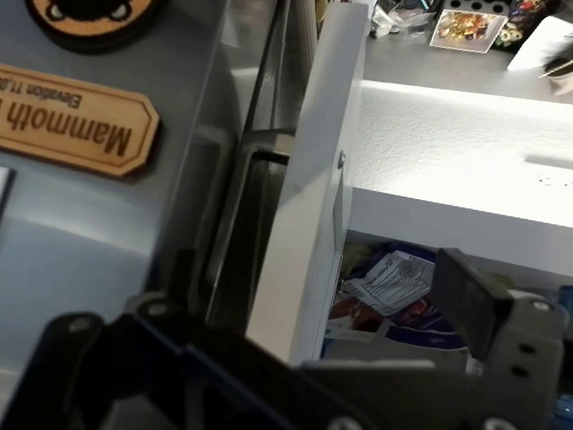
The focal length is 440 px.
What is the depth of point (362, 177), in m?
0.89
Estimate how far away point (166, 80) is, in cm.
16.7
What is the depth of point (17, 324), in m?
0.15
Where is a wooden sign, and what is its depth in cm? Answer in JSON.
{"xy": [75, 123], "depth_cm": 15.9}
